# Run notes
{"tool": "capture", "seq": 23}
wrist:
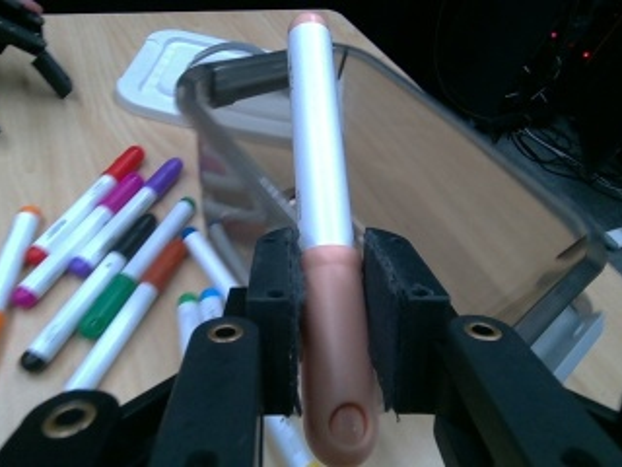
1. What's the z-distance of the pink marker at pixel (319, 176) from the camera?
113 mm
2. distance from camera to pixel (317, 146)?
120 mm
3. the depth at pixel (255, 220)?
260 mm
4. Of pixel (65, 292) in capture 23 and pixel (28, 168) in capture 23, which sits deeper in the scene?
Pixel (28, 168) in capture 23
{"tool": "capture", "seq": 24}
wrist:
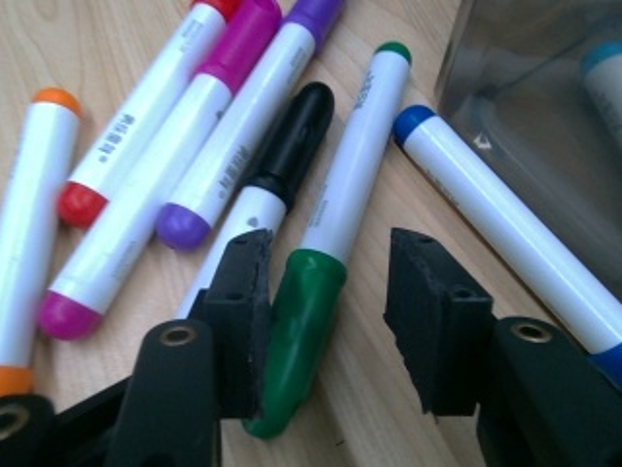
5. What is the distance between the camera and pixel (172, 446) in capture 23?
46 mm
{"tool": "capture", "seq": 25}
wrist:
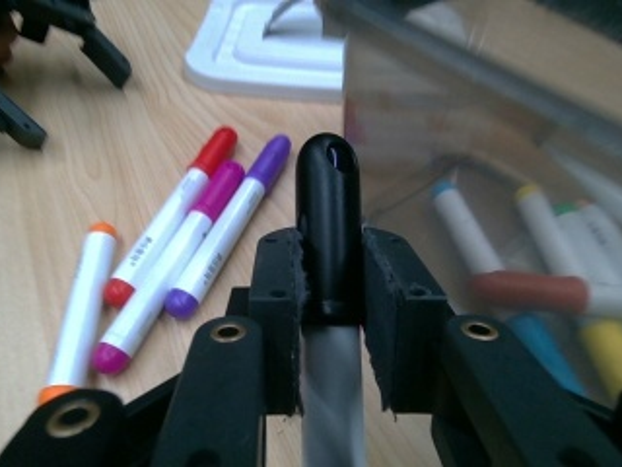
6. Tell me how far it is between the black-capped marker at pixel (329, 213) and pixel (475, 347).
52 mm
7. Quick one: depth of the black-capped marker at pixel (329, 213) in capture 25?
107 mm
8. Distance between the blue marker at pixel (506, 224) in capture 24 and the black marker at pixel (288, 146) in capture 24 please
68 mm
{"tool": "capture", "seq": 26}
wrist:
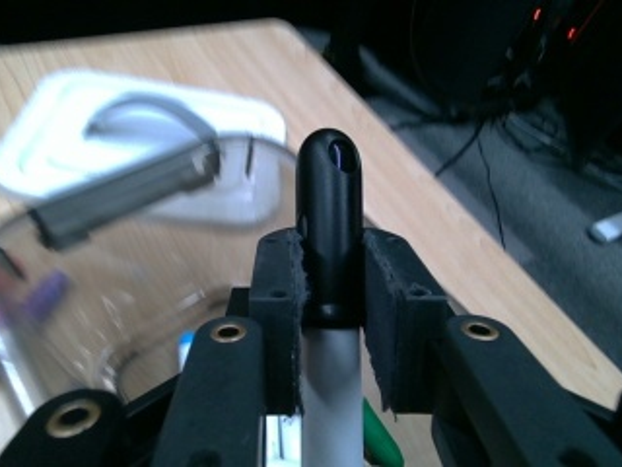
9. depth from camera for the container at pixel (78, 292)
226 mm
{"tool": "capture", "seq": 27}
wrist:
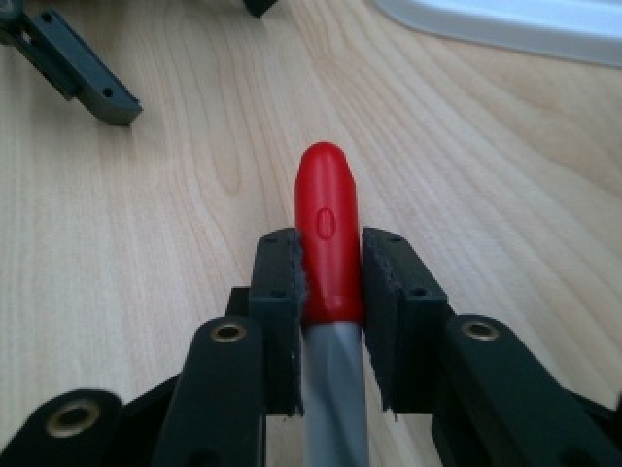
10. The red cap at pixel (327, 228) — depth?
93 mm
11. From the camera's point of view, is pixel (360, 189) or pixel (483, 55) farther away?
Pixel (483, 55)
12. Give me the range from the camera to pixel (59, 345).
120 mm
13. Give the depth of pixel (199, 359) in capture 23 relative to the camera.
61 mm
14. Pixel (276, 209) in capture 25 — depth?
249 mm
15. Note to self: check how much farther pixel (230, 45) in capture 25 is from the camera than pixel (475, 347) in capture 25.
292 mm
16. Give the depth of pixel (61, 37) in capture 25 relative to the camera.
366 mm
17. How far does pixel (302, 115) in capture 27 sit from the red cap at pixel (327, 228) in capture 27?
85 mm
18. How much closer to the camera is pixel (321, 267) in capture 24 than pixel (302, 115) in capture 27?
54 mm
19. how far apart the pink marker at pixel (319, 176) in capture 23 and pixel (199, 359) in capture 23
65 mm
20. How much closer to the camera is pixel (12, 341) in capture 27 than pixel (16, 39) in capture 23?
243 mm
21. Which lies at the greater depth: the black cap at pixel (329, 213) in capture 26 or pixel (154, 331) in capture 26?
Pixel (154, 331) in capture 26
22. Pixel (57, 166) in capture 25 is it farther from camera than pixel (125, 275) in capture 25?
Yes
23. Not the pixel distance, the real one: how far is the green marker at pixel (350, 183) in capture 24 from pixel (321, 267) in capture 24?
28 mm
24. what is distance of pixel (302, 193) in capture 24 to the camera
138 mm
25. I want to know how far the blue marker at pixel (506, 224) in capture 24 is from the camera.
124 mm
